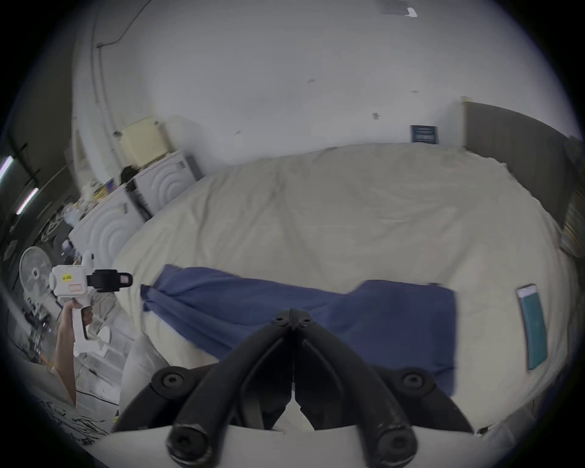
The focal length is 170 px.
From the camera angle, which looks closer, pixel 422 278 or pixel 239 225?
pixel 422 278

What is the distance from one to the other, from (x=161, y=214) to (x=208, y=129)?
2.727 feet

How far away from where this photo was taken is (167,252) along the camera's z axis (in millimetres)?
509

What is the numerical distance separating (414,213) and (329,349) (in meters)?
0.39

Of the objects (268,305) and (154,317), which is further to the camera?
(154,317)

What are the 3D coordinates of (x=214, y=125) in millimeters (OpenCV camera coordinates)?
(-644, -896, 1153)

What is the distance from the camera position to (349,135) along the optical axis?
0.94m

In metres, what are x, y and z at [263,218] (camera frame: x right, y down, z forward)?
(-0.083, -0.046, 0.491)

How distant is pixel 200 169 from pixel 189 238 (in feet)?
4.36

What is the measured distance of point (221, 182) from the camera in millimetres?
934

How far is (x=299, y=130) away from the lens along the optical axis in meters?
1.02

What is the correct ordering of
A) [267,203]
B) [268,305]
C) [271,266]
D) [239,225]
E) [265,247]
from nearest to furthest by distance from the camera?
[268,305] → [271,266] → [265,247] → [239,225] → [267,203]

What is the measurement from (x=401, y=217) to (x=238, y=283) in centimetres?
37.1

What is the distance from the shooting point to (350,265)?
11.63 inches

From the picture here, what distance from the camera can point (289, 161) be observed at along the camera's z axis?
912mm

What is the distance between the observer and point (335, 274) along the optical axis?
0.29 metres

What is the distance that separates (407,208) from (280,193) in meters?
0.40

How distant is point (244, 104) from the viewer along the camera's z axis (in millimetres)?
985

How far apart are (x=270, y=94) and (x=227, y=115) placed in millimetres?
395

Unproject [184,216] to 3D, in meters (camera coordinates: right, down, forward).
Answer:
(-0.505, -0.082, 0.706)

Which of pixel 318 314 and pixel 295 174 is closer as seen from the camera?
pixel 318 314

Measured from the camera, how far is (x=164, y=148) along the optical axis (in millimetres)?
1271

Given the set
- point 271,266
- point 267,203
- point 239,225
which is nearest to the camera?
point 271,266
